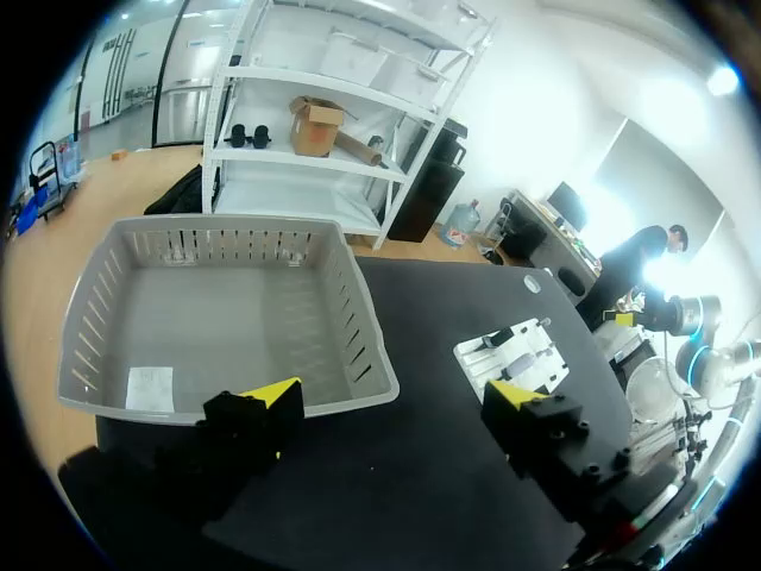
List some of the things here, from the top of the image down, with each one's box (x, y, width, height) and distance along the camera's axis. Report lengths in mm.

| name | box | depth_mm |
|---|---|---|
| cardboard box | [290, 96, 54, 61] | 933 |
| cardboard tube | [335, 131, 47, 36] | 1268 |
| white metal shelf | [209, 138, 199, 44] | 1140 |
| white metal shelf | [215, 181, 165, 55] | 1492 |
| computer monitor | [548, 183, 39, 48] | 2080 |
| clear plastic water jug | [440, 200, 40, 47] | 2051 |

